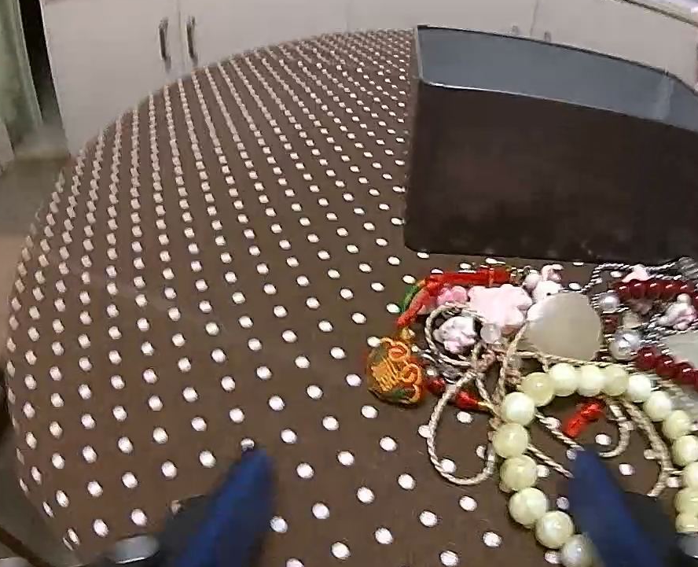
### What depth does the camera see the round worktop located at (229, 281) at? In millimetres, please.
175

### The point at (400, 511) or the point at (676, 340): which one is nearer the camera?
point at (400, 511)

### Please tell me the depth of the dark open box located at (563, 155) as seen from the camera. In millimetres, please.
153

